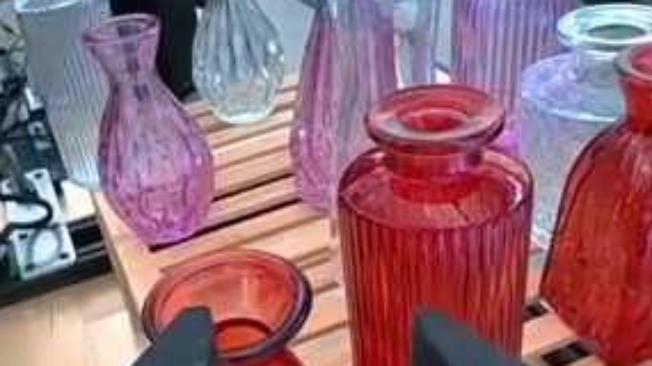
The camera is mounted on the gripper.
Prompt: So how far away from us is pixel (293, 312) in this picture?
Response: 183 millimeters

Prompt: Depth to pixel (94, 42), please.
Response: 353 millimeters

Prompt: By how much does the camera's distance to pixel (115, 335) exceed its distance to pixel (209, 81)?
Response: 84 millimeters

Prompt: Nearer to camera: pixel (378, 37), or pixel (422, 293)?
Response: pixel (422, 293)

